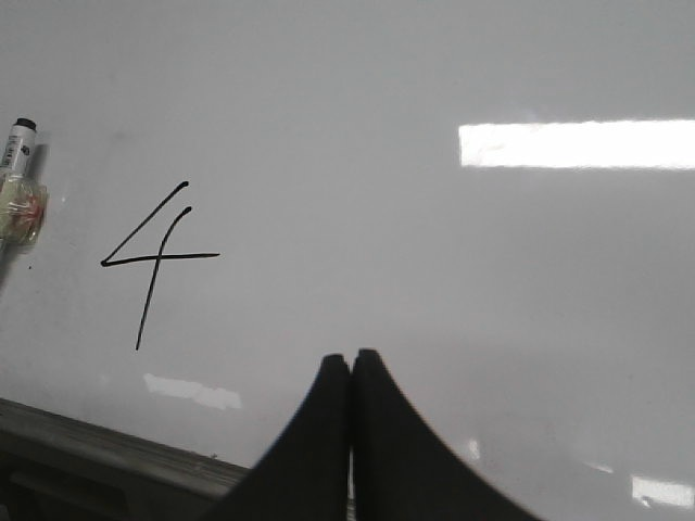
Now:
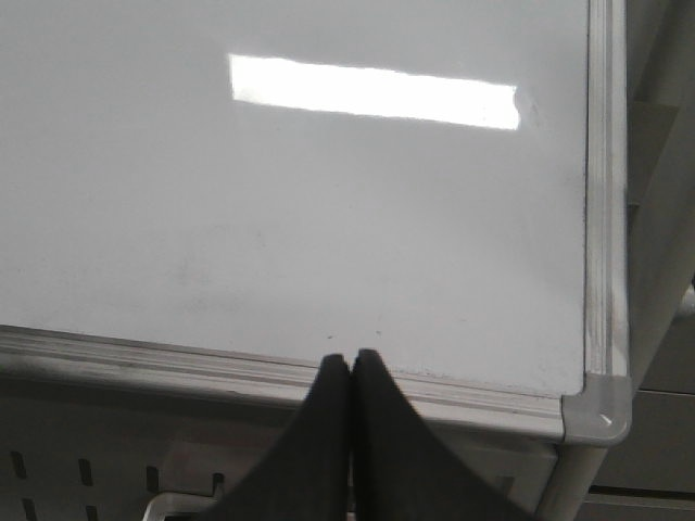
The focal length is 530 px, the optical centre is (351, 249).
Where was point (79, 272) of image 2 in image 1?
hidden
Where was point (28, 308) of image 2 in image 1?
hidden
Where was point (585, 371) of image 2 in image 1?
out of view
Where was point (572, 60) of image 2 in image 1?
out of view
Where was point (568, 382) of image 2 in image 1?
out of view
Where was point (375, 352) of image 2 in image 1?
on the gripper
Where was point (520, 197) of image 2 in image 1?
out of view
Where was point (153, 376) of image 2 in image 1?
out of view
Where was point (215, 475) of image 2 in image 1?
out of view
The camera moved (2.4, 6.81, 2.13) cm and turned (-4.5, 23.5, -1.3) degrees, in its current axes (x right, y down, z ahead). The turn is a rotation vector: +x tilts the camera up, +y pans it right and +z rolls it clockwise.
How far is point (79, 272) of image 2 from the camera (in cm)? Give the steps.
Same point in image 1: hidden, so can't triangulate
Depth ≈ 24.2 cm
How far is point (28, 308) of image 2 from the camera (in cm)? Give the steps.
Same point in image 1: hidden, so can't triangulate
Depth ≈ 23.6 cm
